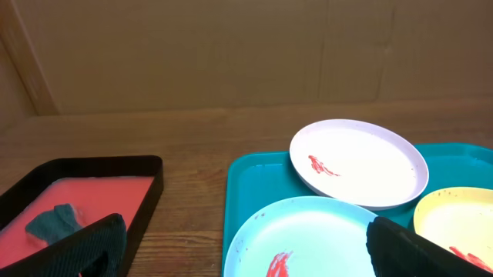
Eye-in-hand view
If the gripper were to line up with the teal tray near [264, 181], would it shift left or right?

Right

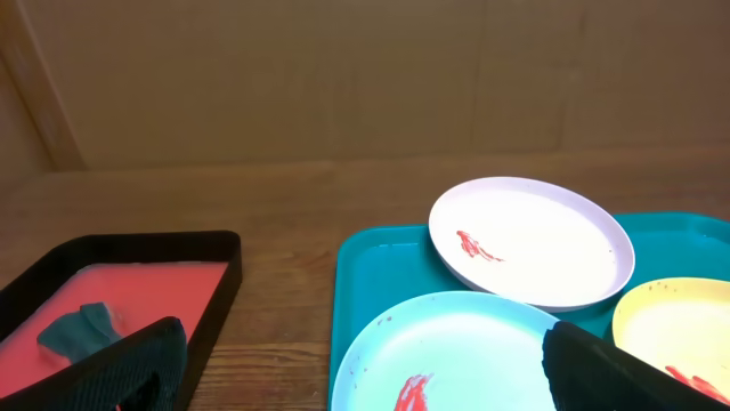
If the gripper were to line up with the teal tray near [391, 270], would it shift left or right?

Right

